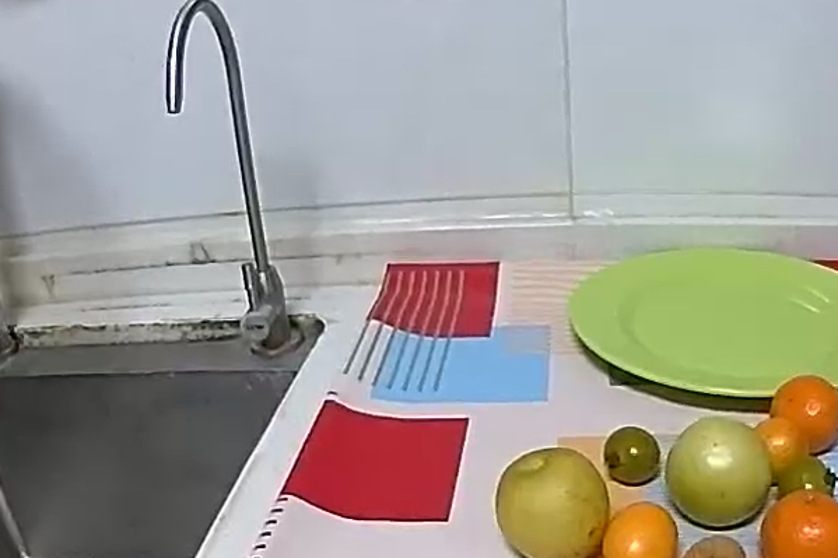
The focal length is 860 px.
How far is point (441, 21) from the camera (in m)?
0.59
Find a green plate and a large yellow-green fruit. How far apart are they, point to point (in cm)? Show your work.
Green plate: pixel (707, 320), depth ≈ 56.9 cm
Large yellow-green fruit: pixel (551, 504), depth ≈ 35.5 cm
Difference across the image ≈ 15.2 cm
Depth difference = 56.9 − 35.5 = 21.4 cm
Straight-line distance = √(difference across the image² + depth difference²) = √(15.2² + 21.4²) = 26.2 cm
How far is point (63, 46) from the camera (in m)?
0.61
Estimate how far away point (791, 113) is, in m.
0.60
